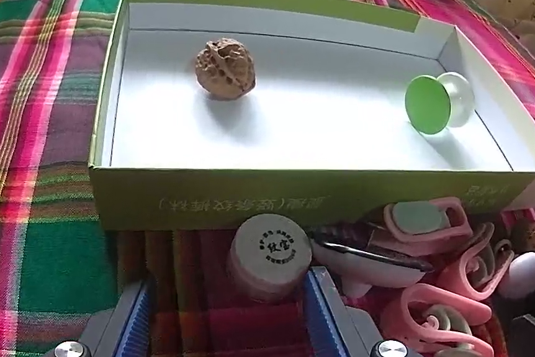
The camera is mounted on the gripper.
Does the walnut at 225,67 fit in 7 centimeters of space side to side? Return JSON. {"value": true}
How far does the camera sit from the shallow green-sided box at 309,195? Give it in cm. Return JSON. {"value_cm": 13.0}
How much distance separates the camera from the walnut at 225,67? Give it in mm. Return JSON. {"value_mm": 172}
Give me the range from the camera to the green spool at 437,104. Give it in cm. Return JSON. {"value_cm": 18.5}
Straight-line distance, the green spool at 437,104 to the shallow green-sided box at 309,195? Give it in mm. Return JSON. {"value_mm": 112}
